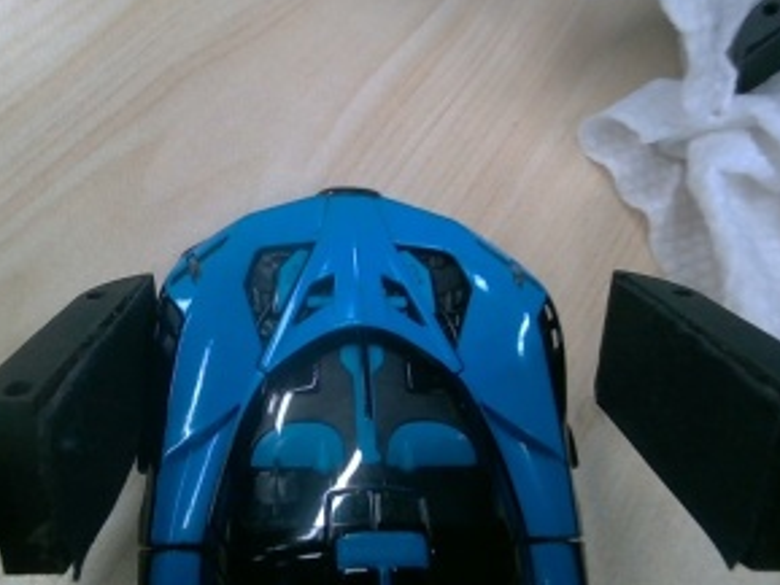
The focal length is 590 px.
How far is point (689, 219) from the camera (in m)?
0.136
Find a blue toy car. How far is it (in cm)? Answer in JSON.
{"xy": [357, 465], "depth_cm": 7.4}
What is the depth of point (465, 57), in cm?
14.9
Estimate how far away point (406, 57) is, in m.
0.148
